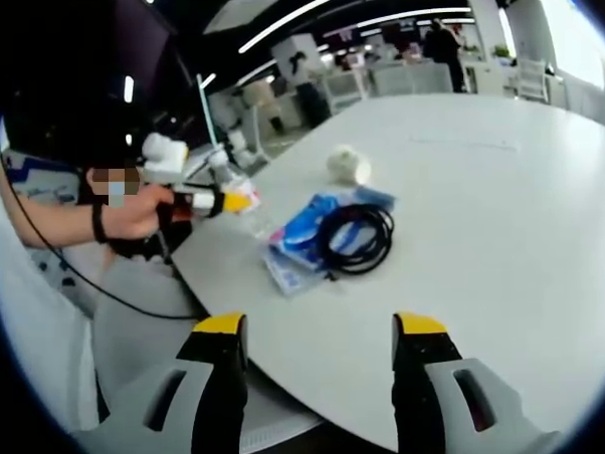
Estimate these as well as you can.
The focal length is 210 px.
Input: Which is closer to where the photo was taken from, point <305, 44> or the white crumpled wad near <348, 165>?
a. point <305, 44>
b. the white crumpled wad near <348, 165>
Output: b
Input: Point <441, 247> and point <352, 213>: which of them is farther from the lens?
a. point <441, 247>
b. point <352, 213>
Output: b
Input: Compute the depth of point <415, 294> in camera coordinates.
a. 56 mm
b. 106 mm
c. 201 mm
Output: c
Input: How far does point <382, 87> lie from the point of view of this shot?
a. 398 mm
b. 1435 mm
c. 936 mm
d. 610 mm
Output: c
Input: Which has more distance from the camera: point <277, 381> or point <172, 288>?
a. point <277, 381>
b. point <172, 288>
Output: b
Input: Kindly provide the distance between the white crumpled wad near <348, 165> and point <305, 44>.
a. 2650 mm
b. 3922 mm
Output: b
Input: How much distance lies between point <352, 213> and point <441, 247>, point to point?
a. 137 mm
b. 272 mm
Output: a
